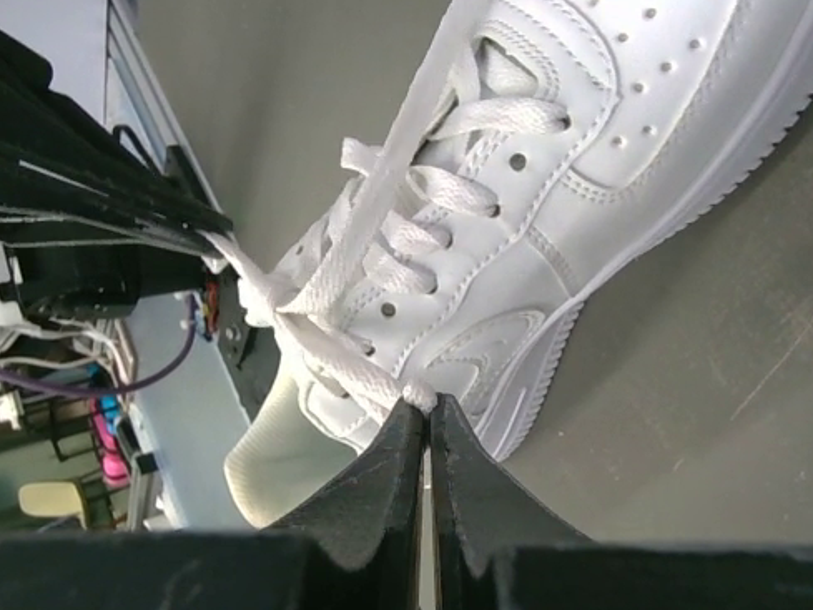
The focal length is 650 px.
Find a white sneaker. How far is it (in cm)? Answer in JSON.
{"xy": [647, 52], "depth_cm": 13.9}
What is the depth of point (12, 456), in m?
4.830
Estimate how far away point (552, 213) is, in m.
0.161
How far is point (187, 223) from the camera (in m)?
0.187
